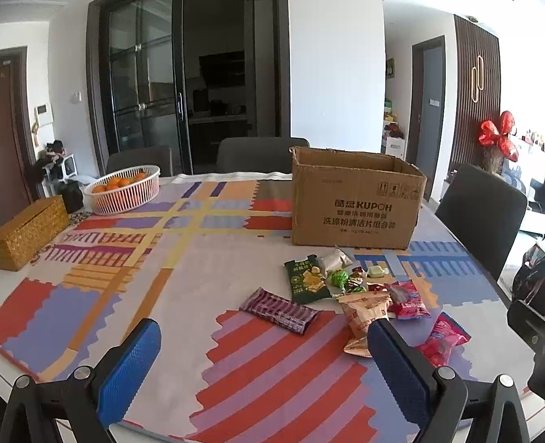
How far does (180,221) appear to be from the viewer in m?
0.554

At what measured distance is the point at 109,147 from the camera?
1.733 m

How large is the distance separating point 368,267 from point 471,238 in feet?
2.109

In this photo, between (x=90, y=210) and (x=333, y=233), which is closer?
(x=333, y=233)

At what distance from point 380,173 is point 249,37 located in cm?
169.2

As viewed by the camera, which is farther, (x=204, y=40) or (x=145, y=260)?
(x=204, y=40)

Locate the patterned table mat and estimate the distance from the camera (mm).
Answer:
[104, 310], 299 mm

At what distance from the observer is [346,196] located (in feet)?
1.315

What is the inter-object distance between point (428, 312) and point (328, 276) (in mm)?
164

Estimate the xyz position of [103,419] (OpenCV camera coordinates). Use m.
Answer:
(-0.051, 0.057, 0.043)

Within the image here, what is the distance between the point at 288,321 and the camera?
0.952 ft

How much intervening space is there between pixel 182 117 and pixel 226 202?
1318 mm

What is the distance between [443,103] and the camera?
212.7 cm

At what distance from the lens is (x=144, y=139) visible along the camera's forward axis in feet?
5.726

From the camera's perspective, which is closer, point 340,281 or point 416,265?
point 340,281

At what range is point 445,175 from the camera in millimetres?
2270

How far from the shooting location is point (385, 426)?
0.537 ft

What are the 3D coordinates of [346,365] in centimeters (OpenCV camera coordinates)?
(8.5, 15.9, 23.8)
